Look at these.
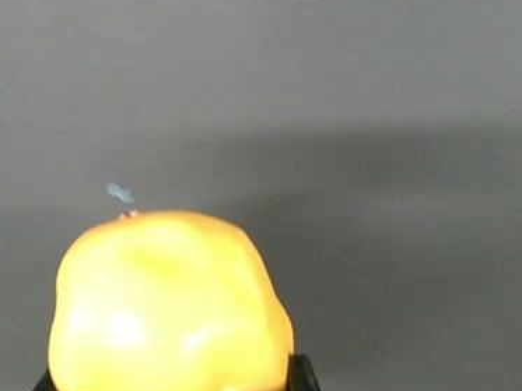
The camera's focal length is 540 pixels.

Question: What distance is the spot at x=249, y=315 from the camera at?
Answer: The camera's distance to the spot at x=249, y=315 comes out to 5.2 inches.

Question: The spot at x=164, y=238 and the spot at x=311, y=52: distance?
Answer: Going straight from the spot at x=164, y=238 to the spot at x=311, y=52 covers 5.4 inches.

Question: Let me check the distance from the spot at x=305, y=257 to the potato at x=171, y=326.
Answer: The direct distance between the spot at x=305, y=257 and the potato at x=171, y=326 works out to 5.6 inches.

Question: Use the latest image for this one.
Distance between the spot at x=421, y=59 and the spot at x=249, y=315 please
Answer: The actual distance between the spot at x=421, y=59 and the spot at x=249, y=315 is close to 6.3 inches.

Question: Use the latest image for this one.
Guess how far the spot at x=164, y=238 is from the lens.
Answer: The spot at x=164, y=238 sits 5.2 inches from the camera.

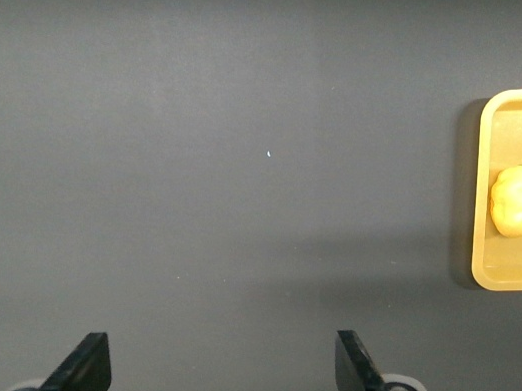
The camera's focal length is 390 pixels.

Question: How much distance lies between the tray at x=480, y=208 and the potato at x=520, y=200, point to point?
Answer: The tray at x=480, y=208 and the potato at x=520, y=200 are 1.8 inches apart.

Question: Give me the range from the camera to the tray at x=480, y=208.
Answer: In camera coordinates, the tray at x=480, y=208 has a depth of 20.0 inches.

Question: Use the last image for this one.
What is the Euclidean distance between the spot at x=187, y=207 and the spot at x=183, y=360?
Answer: In the real scene, the spot at x=187, y=207 and the spot at x=183, y=360 are separated by 9.2 inches, point to point.

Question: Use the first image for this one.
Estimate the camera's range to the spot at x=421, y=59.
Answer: Relative to the camera, the spot at x=421, y=59 sits at a depth of 9.5 inches.

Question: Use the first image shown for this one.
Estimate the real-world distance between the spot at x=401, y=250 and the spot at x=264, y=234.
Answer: Straight-line distance, the spot at x=401, y=250 to the spot at x=264, y=234: 2.6 inches.

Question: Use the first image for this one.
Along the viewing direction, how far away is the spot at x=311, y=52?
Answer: The spot at x=311, y=52 appears at a camera distance of 9.4 inches.

